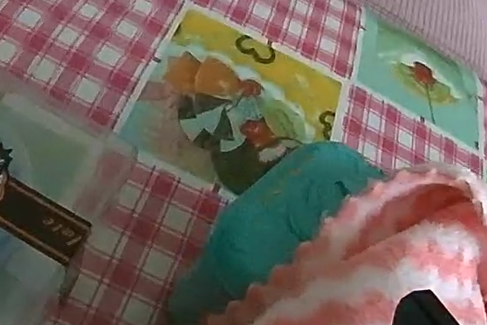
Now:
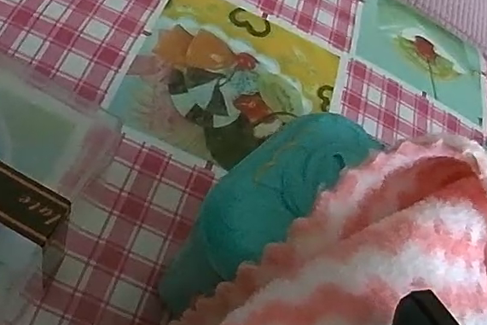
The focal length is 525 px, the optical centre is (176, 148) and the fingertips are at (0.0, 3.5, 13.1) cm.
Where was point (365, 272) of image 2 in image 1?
[363, 288]
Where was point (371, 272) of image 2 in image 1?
[369, 287]
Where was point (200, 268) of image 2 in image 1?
[209, 287]
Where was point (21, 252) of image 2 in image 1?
[41, 270]
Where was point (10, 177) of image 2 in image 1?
[35, 199]
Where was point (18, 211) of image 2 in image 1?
[42, 232]
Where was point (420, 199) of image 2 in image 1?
[415, 222]
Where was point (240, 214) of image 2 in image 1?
[248, 238]
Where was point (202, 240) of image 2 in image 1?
[212, 261]
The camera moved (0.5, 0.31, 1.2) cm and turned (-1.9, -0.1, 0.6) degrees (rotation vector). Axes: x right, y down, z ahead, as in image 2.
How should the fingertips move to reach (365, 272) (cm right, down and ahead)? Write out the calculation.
Match in image 1: (363, 288)
Lens distortion: too large to triangulate
Estimated depth ≈ 11.6 cm
Right of the camera ≈ 4.5 cm
Down from the camera ≈ 2.9 cm
From the fingertips = (right, down, depth) - fingertips = (4.5, 2.9, 11.6) - (0.0, 3.5, 13.1) = (4.5, -0.6, -1.5) cm
Would closing now pinch that exact spot? maybe
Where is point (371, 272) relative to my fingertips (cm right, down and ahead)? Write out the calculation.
Match in image 1: (369, 287)
Lens distortion: too large to triangulate
Estimated depth ≈ 11.6 cm
Right of the camera ≈ 4.6 cm
Down from the camera ≈ 2.9 cm
From the fingertips = (right, down, depth) - fingertips = (4.6, 2.9, 11.6) - (0.0, 3.5, 13.1) = (4.6, -0.6, -1.5) cm
Would closing now pinch that exact spot? maybe
